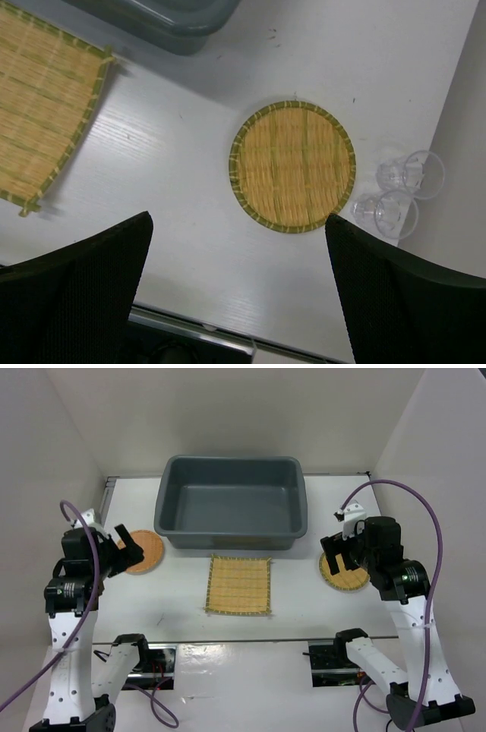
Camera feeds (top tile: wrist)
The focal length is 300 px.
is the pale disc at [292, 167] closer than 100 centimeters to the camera Yes.
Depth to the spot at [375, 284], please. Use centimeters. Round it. 9
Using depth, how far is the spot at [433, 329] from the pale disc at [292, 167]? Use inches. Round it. 14
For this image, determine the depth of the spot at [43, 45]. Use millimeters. 359
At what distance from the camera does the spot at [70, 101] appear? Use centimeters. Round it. 36
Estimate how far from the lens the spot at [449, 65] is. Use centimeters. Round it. 47
